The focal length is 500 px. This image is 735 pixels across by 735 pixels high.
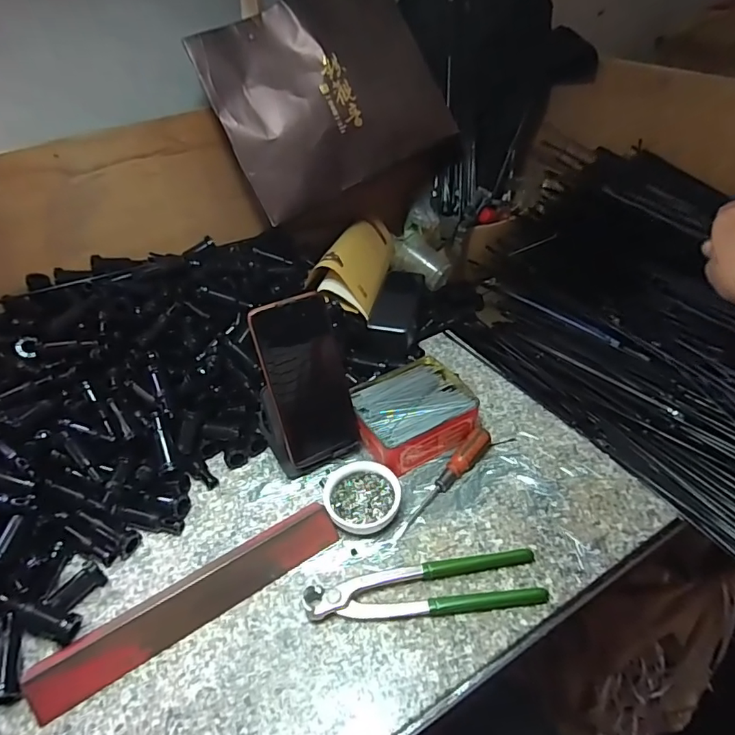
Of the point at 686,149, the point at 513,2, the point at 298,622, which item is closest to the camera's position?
the point at 298,622

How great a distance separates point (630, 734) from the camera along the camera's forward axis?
0.81 meters

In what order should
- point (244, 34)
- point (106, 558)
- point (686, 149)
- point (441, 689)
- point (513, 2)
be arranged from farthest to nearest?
point (513, 2)
point (686, 149)
point (244, 34)
point (106, 558)
point (441, 689)

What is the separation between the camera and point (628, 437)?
0.54 m

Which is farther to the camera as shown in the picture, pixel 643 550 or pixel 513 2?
pixel 513 2

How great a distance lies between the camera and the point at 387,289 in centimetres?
67.4

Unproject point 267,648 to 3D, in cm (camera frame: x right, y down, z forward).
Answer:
(-8.1, 22.9, 41.1)

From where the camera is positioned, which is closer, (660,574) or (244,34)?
(244,34)

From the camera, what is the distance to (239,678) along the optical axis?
15.59 inches

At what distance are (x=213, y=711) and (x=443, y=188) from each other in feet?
2.27

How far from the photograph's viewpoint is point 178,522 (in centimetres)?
49.7

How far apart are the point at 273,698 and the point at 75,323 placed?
45.3 centimetres

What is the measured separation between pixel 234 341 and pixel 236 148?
8.89 inches

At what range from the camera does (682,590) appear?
2.613 feet

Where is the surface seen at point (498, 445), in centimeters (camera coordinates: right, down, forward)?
(14.3, 8.6, 55.2)

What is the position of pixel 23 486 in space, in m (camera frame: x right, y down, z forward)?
(-0.335, 0.116, 0.490)

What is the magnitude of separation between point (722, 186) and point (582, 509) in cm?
47.3

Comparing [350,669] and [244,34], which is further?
[244,34]

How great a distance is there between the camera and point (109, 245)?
644 millimetres

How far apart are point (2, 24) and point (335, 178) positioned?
1.338ft

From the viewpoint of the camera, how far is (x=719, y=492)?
1.578 ft

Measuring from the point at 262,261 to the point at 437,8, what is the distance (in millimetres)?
458

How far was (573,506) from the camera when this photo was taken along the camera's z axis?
1.609ft
